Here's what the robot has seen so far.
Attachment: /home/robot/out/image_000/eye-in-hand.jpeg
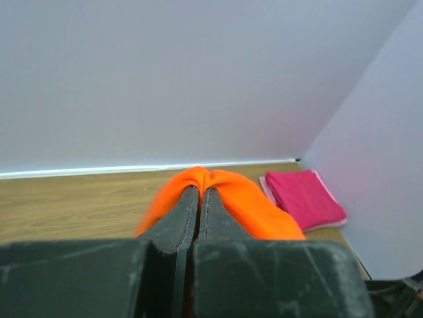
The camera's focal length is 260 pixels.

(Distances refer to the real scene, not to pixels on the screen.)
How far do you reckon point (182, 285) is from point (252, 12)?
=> 603 mm
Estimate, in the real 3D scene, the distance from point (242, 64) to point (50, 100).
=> 452 mm
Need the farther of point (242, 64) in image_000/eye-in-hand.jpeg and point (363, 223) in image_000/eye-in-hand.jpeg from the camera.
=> point (363, 223) in image_000/eye-in-hand.jpeg
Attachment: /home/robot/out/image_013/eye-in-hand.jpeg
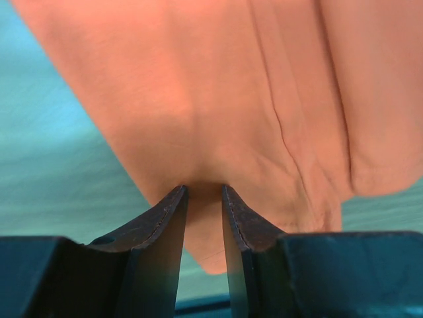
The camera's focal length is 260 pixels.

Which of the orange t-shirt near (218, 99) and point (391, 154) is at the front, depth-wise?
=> the orange t-shirt near (218, 99)
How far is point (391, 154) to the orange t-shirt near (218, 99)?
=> 110 mm
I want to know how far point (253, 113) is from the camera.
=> 134 mm
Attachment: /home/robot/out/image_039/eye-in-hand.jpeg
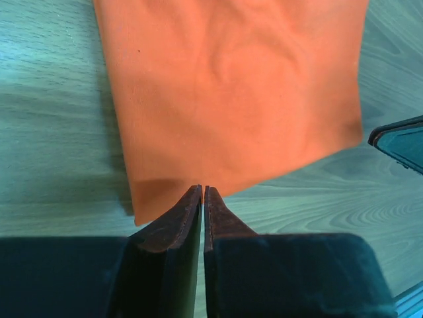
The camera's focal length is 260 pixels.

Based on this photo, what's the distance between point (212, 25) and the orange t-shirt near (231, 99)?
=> 47 mm
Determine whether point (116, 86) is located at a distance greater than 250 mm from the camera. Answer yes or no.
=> no
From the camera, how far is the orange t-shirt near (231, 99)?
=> 175 mm
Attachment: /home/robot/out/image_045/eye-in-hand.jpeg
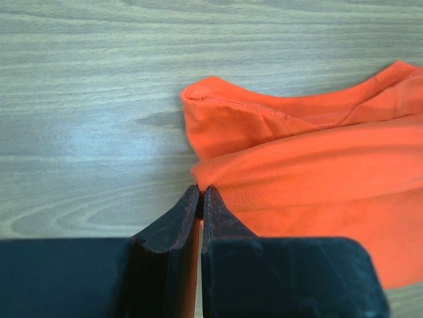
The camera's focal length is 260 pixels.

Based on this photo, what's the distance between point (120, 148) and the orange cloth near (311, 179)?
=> 144 mm
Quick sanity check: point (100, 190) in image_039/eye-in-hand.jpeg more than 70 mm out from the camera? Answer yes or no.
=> yes
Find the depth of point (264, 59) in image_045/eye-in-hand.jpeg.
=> 214 mm
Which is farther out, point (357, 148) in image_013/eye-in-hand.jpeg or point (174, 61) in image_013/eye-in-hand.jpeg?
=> point (357, 148) in image_013/eye-in-hand.jpeg
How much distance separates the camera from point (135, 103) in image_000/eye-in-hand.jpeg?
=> 638 mm
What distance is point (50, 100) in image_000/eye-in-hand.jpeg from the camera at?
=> 569 mm
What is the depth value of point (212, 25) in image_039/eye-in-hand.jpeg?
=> 154 mm
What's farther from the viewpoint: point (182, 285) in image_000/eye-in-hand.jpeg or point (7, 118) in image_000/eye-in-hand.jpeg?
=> point (7, 118) in image_000/eye-in-hand.jpeg
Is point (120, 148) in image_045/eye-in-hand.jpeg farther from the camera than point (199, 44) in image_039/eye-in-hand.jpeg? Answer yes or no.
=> yes
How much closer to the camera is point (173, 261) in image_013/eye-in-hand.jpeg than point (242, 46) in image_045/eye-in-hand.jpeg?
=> 104 mm
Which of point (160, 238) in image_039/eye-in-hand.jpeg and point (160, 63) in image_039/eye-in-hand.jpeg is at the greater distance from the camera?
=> point (160, 63) in image_039/eye-in-hand.jpeg
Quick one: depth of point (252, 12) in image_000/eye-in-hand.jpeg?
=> 545 mm
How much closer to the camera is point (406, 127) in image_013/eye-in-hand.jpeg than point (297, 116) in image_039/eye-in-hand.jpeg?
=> 69 mm
